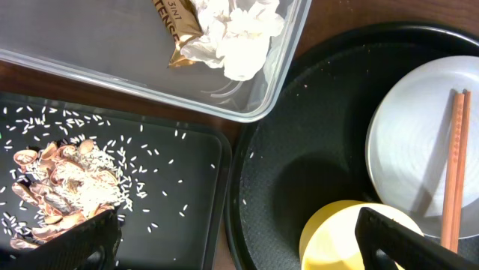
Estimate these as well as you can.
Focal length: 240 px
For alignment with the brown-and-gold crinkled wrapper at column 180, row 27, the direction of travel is left.
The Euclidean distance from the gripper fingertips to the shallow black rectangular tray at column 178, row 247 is 7.7 inches.
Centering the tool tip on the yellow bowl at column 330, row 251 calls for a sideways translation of 3.9 inches right.
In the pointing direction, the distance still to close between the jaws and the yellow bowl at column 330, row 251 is 4.3 inches.
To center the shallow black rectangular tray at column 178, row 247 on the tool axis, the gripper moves 2.6 inches left and 5.8 inches down.
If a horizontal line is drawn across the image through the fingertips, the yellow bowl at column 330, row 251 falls below it.
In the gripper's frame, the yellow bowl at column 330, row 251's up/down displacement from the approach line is 6.2 inches down.
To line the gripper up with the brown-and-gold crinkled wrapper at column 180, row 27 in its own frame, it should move 2.0 inches left and 2.5 inches up.
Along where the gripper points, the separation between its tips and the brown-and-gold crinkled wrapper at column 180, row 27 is 6.4 inches.
